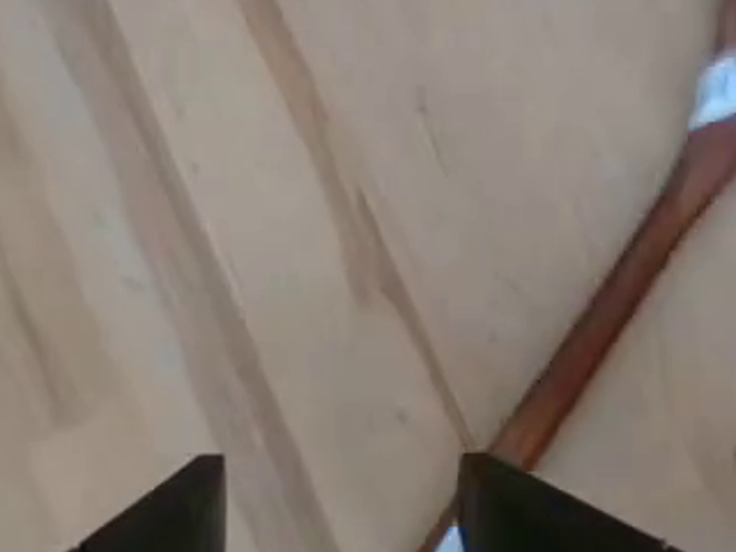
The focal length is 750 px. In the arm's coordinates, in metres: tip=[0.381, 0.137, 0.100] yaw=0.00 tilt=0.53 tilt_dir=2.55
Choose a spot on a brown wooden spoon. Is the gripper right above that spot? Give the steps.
Brown wooden spoon: pixel (633, 261)
Where the gripper would land: (471, 406)
Offset right in the picture ≈ 0.038 m
Offset up in the picture ≈ 0.038 m
Picture right, in the arm's axes = (cos(yaw), sin(yaw)) = (cos(0.00), sin(0.00)) = (1.000, 0.000)
Picture up, in the arm's axes = (-sin(yaw), cos(yaw)) = (0.000, 1.000)
Move = offset right × picture right + offset up × picture up = 0.038 × (1.000, 0.000) + 0.038 × (0.000, 1.000) = (0.038, 0.038) m
Goal = tip + move = (0.381, 0.137) + (0.038, 0.038) = (0.419, 0.175) m
Distance to move = √(0.038² + 0.038²) = 0.054 m
Lined up (within 0.02 m)? 0.054 ≥ 0.02, so no
